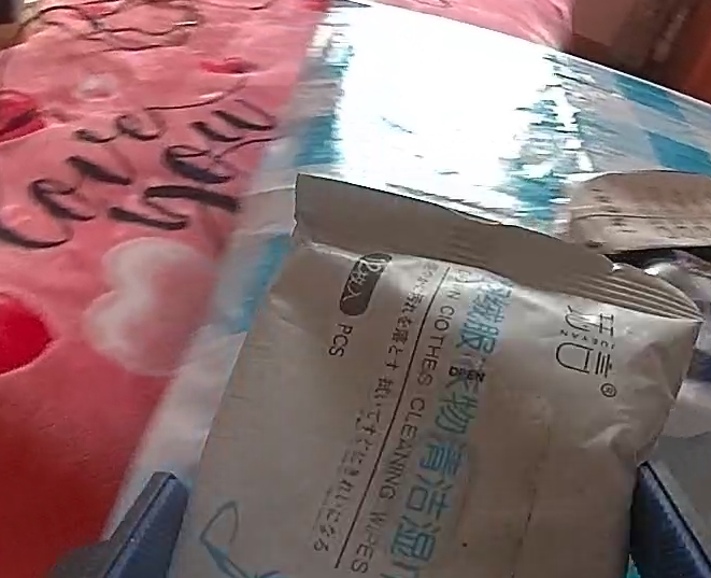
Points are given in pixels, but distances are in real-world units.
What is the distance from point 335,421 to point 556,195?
255 millimetres

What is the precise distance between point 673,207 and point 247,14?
56.0 cm

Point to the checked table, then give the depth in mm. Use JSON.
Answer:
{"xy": [493, 104], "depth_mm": 408}

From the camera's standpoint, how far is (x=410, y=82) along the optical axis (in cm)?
40.6

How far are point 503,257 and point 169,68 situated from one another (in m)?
0.52

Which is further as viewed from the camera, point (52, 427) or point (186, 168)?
point (186, 168)

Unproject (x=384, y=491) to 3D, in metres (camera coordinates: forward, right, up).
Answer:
(0.109, 0.005, -0.034)

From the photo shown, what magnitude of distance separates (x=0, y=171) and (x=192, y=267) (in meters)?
0.18

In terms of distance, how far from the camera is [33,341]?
0.986 ft

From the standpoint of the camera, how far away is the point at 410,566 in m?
0.10

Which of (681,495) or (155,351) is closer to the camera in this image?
(681,495)

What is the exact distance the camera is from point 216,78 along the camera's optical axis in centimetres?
57.5

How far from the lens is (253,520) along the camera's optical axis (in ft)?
0.35

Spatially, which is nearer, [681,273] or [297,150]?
[681,273]

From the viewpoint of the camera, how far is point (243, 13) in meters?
0.70

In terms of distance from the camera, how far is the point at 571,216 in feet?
0.91

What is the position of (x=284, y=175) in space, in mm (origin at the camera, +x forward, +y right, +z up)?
(307, -34, 53)

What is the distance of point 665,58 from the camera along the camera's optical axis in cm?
218.5
